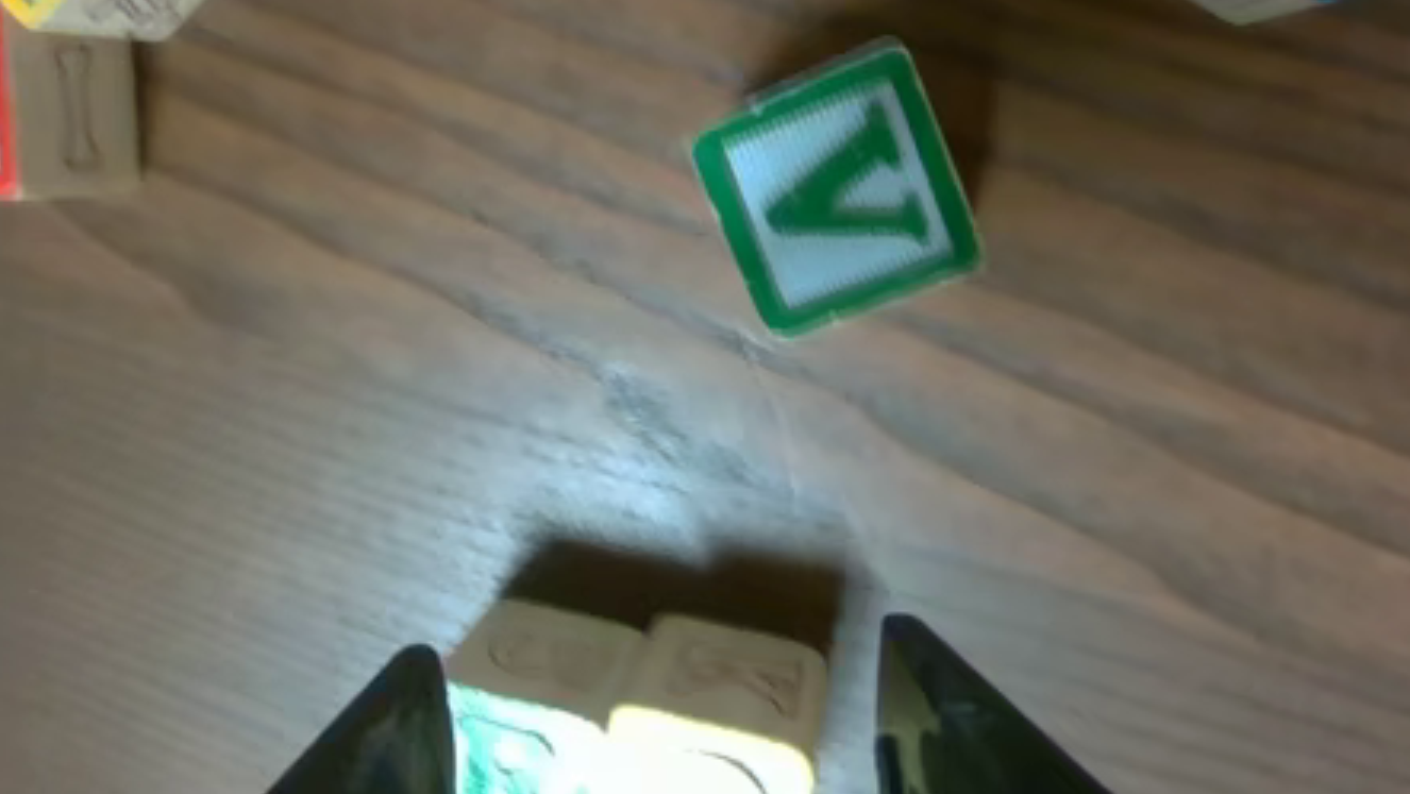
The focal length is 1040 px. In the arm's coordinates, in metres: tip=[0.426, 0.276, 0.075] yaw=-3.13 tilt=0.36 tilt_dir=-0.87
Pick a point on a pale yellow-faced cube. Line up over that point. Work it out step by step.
Pale yellow-faced cube: at (722, 709)
Spot straight below the gripper: (746, 482)
Error right in the picture: about 0.000 m
Error up in the picture: about -0.029 m
Picture right, in the arm's axes = (cos(yaw), sin(yaw)) = (cos(-3.13), sin(-3.13)) = (-1.000, -0.012)
Picture up, in the arm's axes = (-sin(yaw), cos(yaw)) = (0.012, -1.000)
Move = error right * picture right + error up * picture up = 0.000 * (-1.000, -0.012) + (-0.029) * (0.012, -1.000) = (0.000, 0.029) m
New position = tip + move = (0.426, 0.276) + (0.000, 0.029) = (0.426, 0.305) m
Distance to move = sqrt(0.000^2 + 0.029^2) = 0.029 m
Lined up to begin with (within 0.02 m)? 0.029 >= 0.02, so no
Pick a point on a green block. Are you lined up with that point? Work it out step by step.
Green block: at (827, 176)
Spot straight below the gripper: (746, 482)
Error right in the picture: about 0.014 m
Error up in the picture: about 0.050 m
Picture right, in the arm's axes = (cos(yaw), sin(yaw)) = (cos(-3.13), sin(-3.13)) = (-1.000, -0.012)
Picture up, in the arm's axes = (-sin(yaw), cos(yaw)) = (0.012, -1.000)
Move = error right * picture right + error up * picture up = 0.014 * (-1.000, -0.012) + 0.050 * (0.012, -1.000) = (-0.013, -0.050) m
New position = tip + move = (0.426, 0.276) + (-0.013, -0.050) = (0.413, 0.226) m
Distance to move = sqrt((-0.013)^2 + (-0.050)^2) = 0.052 m
Lined up (within 0.02 m)? 0.052 >= 0.02, so no
